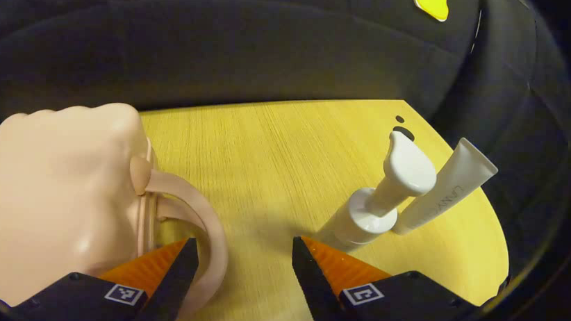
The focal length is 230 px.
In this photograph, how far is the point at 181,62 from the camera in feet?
0.893

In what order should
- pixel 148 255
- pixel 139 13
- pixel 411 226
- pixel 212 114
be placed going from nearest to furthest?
pixel 148 255
pixel 139 13
pixel 411 226
pixel 212 114

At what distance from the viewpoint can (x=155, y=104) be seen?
327 millimetres

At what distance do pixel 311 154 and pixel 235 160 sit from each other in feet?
0.394

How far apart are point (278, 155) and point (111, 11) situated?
342mm

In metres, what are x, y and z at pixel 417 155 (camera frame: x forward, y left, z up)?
(0.132, -0.091, 0.001)

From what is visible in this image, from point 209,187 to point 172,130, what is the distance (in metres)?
0.141

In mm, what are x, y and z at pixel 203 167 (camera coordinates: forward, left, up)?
(301, 116, -13)

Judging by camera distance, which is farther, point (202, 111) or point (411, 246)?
point (202, 111)

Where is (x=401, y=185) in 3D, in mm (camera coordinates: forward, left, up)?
(119, -69, -18)

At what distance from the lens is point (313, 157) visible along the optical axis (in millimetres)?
351

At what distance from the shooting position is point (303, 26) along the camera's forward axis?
269 mm

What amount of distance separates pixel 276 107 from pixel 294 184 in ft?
0.613

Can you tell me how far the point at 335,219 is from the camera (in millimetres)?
186

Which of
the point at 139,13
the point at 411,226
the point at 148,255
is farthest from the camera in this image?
the point at 411,226

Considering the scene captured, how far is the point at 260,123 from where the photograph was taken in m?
0.381

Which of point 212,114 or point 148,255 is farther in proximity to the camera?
point 212,114

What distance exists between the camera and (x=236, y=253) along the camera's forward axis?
9.08 inches

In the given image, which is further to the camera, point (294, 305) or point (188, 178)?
point (188, 178)

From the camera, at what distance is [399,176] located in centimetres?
11.9

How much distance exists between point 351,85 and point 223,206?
1.189ft

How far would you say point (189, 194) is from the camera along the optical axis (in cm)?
18.0

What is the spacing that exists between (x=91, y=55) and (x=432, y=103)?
86.1 centimetres
